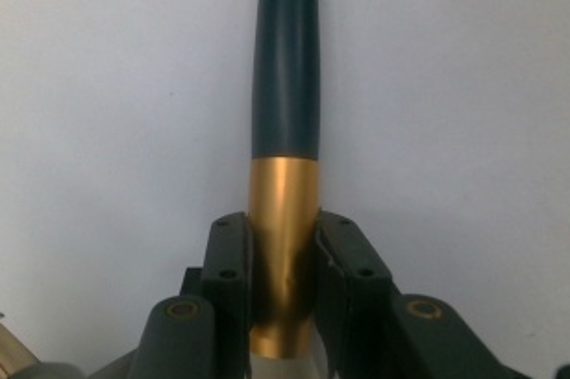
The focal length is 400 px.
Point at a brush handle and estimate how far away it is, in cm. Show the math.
Position in the image: (285, 93)
Edge pixels: (254, 80), (319, 80)
Span in pixels = 319 - 254 = 65 px
Actual span ~ 1.4 cm
Depth = focal length * actual span / span in pixels = 400 * 1.4 / 65 = 8.6 cm
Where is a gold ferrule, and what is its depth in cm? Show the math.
Position in the image: (285, 176)
Edge pixels: (283, 158), (283, 357)
Span in pixels = 357 - 158 = 199 px
Actual span ~ 4.3 cm
Depth = focal length * actual span / span in pixels = 400 * 4.3 / 199 = 8.6 cm
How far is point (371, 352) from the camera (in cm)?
7.3
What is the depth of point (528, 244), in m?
0.100
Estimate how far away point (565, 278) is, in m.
0.099
